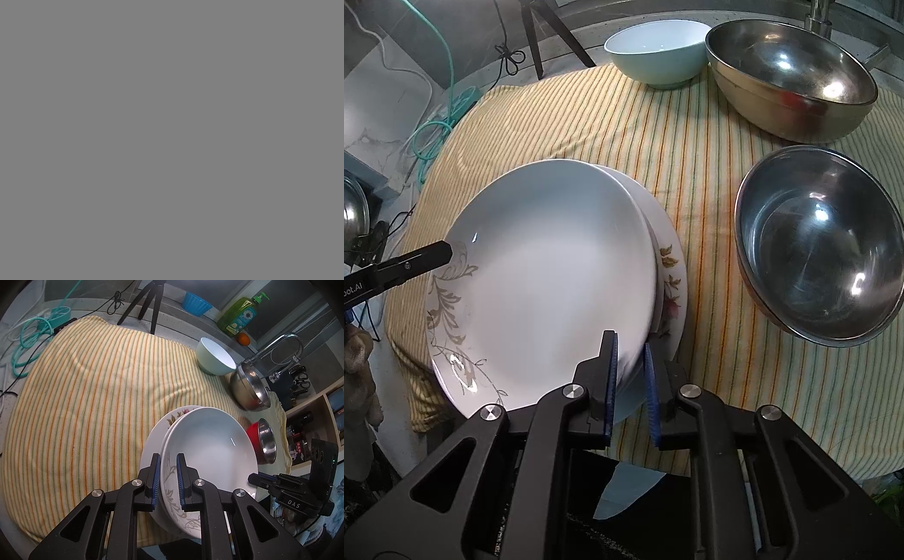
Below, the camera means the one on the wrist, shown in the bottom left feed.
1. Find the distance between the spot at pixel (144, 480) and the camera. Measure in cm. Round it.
8 centimetres.
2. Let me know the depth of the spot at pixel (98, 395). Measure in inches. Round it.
6 inches.
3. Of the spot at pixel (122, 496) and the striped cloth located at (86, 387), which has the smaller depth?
The spot at pixel (122, 496).
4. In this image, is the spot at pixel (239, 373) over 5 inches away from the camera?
Yes.
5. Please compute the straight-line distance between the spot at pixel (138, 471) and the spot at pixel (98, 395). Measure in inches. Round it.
4 inches.
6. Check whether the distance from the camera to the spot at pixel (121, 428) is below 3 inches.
No.
